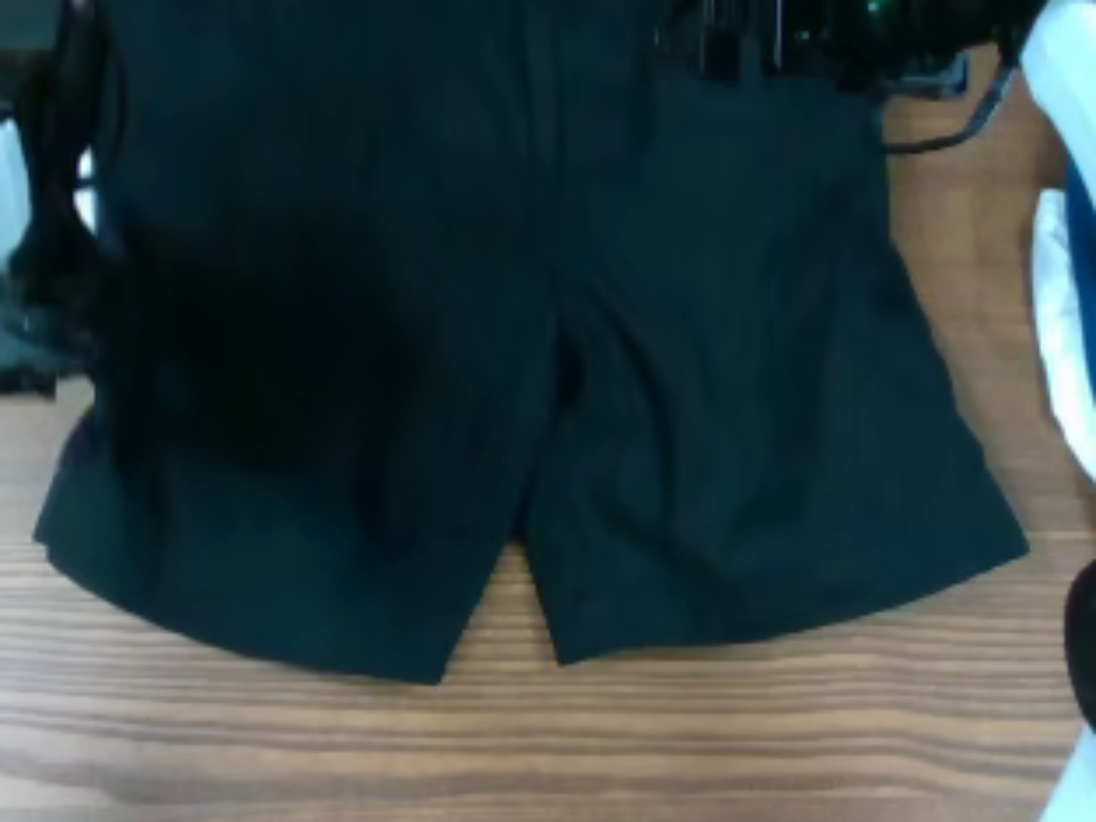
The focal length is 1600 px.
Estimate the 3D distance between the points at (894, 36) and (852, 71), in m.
0.04
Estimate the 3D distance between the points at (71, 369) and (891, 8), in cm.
41.8
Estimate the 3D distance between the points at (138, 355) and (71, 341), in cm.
3.7
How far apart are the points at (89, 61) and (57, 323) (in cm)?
12.3
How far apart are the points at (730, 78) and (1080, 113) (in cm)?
20.5
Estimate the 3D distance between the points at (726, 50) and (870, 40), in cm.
6.3
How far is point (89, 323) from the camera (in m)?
0.78
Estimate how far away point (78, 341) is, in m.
0.78
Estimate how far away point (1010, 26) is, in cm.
56.1
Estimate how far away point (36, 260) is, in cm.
70.5
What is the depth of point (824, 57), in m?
0.70
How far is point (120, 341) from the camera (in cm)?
78.4
